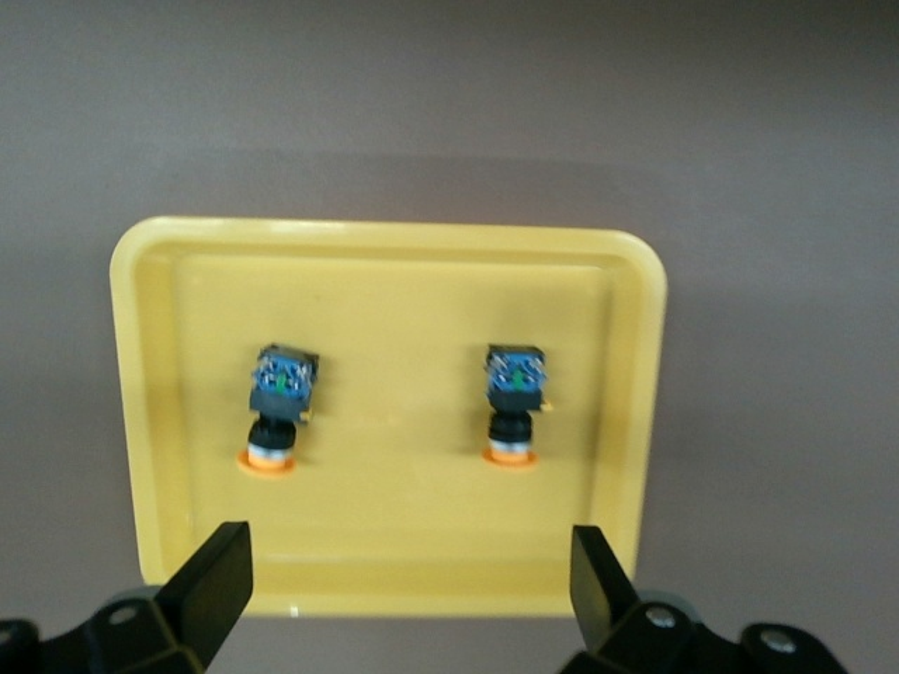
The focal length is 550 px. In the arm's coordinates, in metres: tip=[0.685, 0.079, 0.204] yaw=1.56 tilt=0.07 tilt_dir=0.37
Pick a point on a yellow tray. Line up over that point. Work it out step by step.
Yellow tray: at (391, 520)
Spot straight below the gripper: (426, 373)
Offset right in the picture ≈ -0.028 m
Offset up in the picture ≈ -0.109 m
Picture right, in the arm's axes = (cos(yaw), sin(yaw)) = (cos(1.56), sin(1.56)) = (0.011, 1.000)
Picture up, in the arm's axes = (-sin(yaw), cos(yaw)) = (-1.000, 0.011)
Move = offset right × picture right + offset up × picture up = -0.028 × (0.011, 1.000) + (-0.109) × (-1.000, 0.011) = (0.109, -0.029) m
Goal = tip + move = (0.685, 0.079) + (0.109, -0.029) = (0.794, 0.050) m
Distance to move = √(0.109² + (-0.029)²) = 0.113 m
Lined up before moving (within 0.02 m)? 0.113 ≥ 0.02, so no
